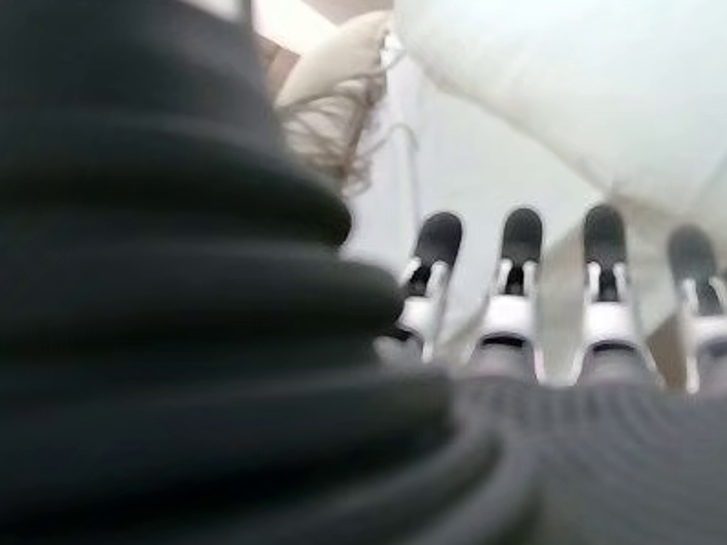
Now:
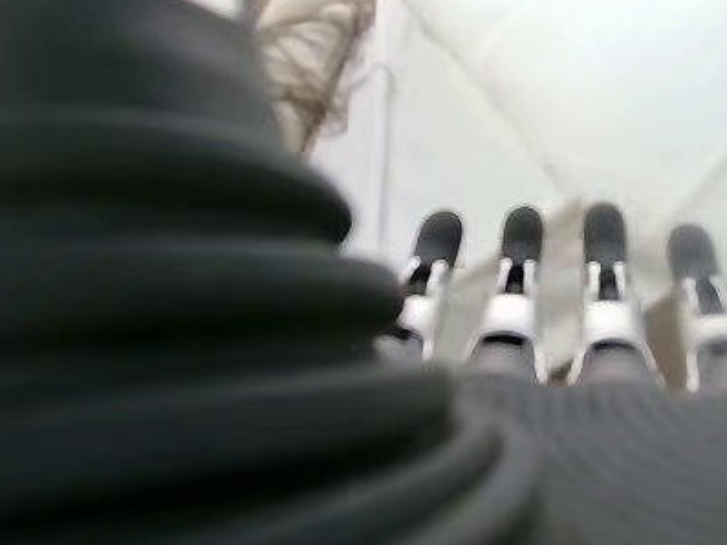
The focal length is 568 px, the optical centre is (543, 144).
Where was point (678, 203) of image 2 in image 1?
[710, 173]
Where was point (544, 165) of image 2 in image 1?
[579, 166]
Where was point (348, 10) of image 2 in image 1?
[361, 84]
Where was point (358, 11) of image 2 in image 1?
[369, 85]
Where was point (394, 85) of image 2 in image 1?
[414, 138]
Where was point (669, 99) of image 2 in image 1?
[693, 78]
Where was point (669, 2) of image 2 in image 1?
out of view
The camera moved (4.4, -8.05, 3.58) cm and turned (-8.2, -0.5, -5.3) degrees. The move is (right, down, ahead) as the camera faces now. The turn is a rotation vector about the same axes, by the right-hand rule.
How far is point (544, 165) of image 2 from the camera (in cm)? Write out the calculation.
In image 1: (579, 166)
Lens distortion: small
Without the rotation = (579, 166) rotated by (8.2, 0.5, 5.3) degrees = (586, 88)
Parallax in y = 88 − 165 = -77 px
Pixels from centre = 88 − 144 = -56 px
Depth = (focal length × move down − pixels from centre × move ahead) / parallax = (568 × (-8.05) − (-56) × 3.58) / (-77) = (-4572.4 − (-200.48)) / (-77) = -4371.92 / (-77) = 56.8 cm
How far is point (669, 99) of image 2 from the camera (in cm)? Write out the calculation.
In image 1: (693, 78)
Lens distortion: small
Without the rotation = (693, 78) rotated by (8.2, 0.5, 5.3) degrees = (712, 8)
Parallax in y = 8 − 99 = -91 px
Pixels from centre = 8 − 144 = -136 px
Depth = (focal length × move down − pixels from centre × move ahead) / parallax = (568 × (-8.05) − (-136) × 3.58) / (-91) = (-4572.4 − (-486.88)) / (-91) = -4085.52 / (-91) = 44.9 cm
